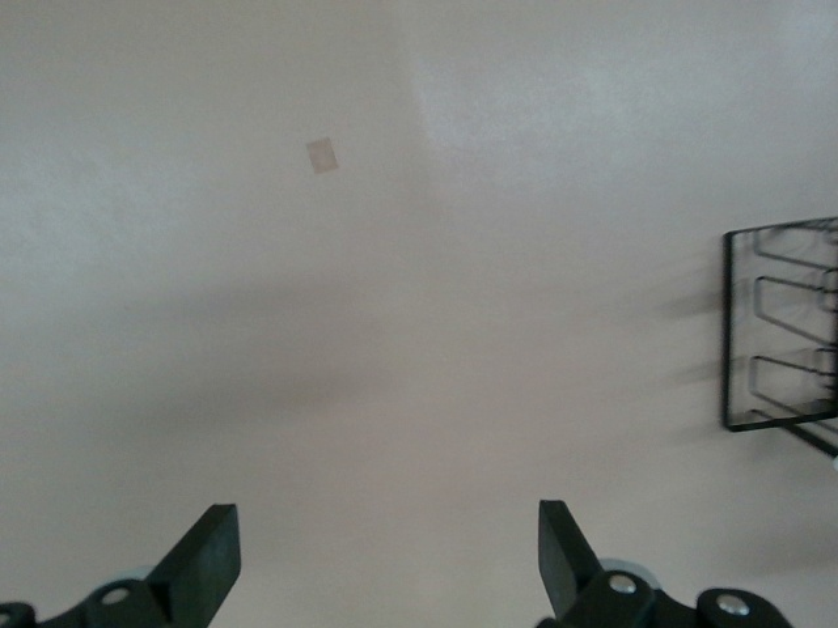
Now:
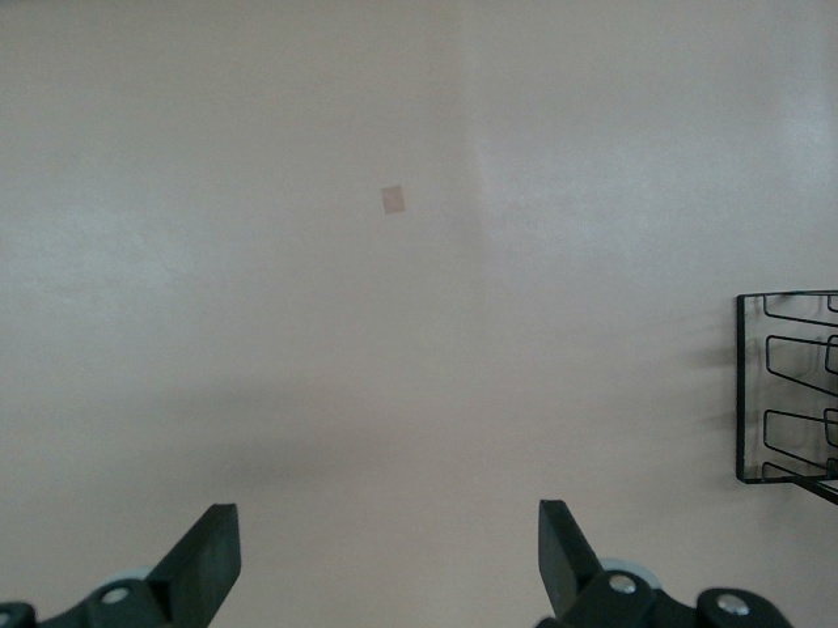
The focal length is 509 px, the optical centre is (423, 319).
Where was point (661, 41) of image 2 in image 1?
out of view
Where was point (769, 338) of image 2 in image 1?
[758, 279]
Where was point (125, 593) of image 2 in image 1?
on the gripper
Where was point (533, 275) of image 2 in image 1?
[494, 230]
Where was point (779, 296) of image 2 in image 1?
[772, 230]
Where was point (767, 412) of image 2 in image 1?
[755, 359]
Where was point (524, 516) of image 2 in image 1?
[501, 484]
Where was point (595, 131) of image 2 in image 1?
[557, 49]
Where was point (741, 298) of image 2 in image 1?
[730, 236]
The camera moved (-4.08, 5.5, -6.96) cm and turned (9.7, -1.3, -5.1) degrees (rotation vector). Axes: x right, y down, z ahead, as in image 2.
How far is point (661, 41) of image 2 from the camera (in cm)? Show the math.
Match in image 1: out of view, so can't triangulate
Depth by eye ≈ 56.6 cm
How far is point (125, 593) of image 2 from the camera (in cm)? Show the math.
Match in image 1: it moves with the camera, so can't triangulate
Depth by eye ≈ 10.4 cm
